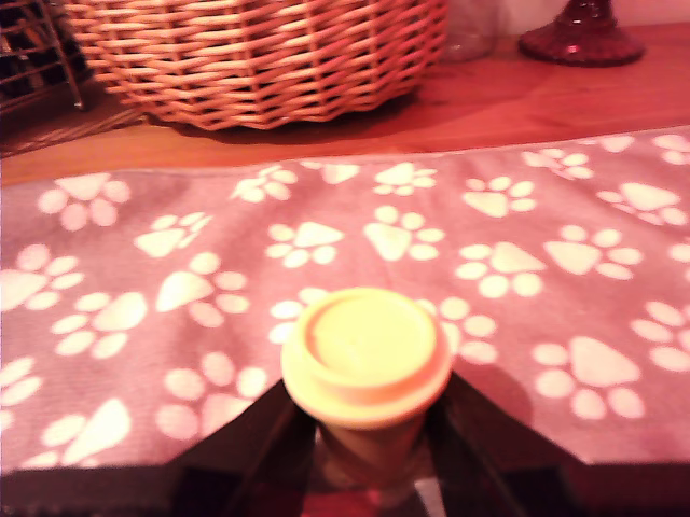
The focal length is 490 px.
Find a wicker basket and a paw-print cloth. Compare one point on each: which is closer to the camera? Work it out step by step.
Wicker basket: pixel (214, 64), depth ≈ 23.9 cm
Paw-print cloth: pixel (156, 285), depth ≈ 18.0 cm
Compare the depths: 18.0 < 23.9
Closer: paw-print cloth
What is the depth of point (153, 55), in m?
0.245
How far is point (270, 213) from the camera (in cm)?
21.2
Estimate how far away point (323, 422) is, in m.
0.097
